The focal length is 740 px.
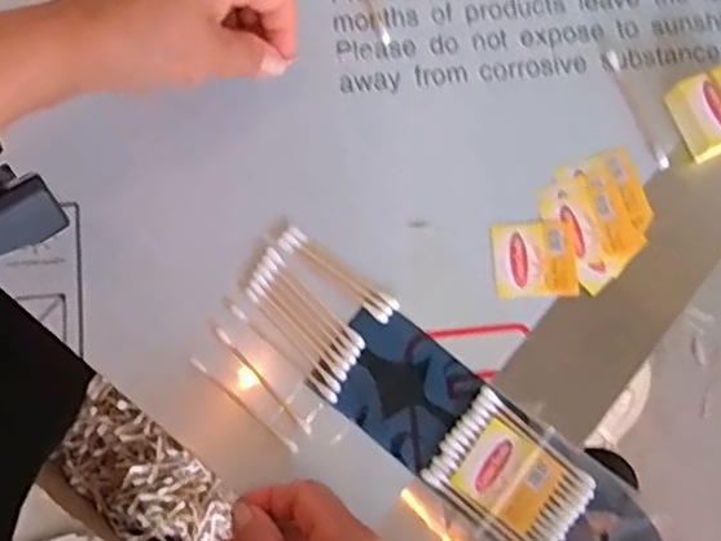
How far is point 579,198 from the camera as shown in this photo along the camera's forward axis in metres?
0.406

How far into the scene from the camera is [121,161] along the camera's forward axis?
1.325 ft

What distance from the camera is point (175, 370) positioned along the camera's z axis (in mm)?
377

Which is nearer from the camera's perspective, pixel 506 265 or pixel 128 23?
pixel 128 23

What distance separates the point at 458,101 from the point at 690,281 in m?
0.158

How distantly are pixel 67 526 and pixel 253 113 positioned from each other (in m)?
0.580

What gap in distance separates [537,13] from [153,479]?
0.571 m

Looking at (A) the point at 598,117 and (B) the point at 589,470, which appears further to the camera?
(A) the point at 598,117

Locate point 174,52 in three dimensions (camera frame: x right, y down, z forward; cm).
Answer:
(-8.3, -9.7, 32.6)

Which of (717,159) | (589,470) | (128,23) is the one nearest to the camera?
(128,23)

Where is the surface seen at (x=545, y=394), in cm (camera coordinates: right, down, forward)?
(9.7, 6.5, 39.0)

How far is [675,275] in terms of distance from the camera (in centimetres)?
39.9

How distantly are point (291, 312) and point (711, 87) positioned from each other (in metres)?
0.251

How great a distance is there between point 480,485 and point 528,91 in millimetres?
216

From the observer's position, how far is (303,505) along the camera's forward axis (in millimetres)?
341

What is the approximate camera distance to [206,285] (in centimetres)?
39.0

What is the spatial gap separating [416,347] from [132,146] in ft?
0.624

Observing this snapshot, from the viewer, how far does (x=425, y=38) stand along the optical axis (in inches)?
16.63

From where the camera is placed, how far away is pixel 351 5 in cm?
42.3

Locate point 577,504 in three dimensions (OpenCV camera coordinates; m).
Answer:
(0.108, 0.116, 0.370)

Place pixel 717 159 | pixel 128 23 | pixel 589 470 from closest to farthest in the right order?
pixel 128 23, pixel 589 470, pixel 717 159

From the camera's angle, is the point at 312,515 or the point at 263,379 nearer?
the point at 312,515

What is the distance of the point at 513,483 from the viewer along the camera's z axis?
371 millimetres
